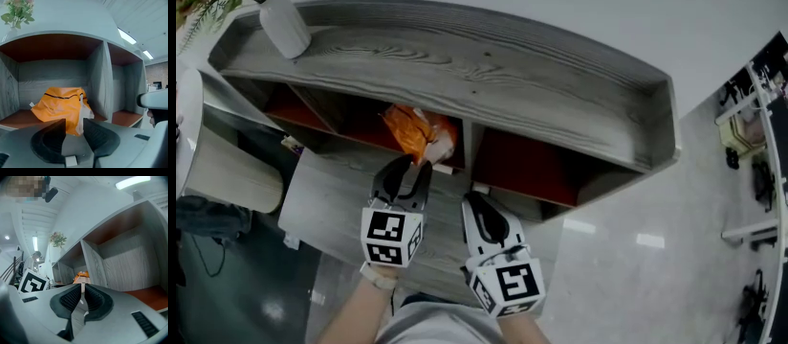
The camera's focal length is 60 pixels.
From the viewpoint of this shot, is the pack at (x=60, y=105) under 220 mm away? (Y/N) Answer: Y
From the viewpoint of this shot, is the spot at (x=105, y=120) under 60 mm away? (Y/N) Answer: N
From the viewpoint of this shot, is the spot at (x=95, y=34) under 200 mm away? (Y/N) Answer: N
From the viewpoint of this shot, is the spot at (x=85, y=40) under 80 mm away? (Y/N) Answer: N
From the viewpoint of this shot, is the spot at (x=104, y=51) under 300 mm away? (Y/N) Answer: Y
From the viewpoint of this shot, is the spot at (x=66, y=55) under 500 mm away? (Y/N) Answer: Y
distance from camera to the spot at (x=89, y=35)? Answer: 131 mm
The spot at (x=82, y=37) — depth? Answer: 129 mm
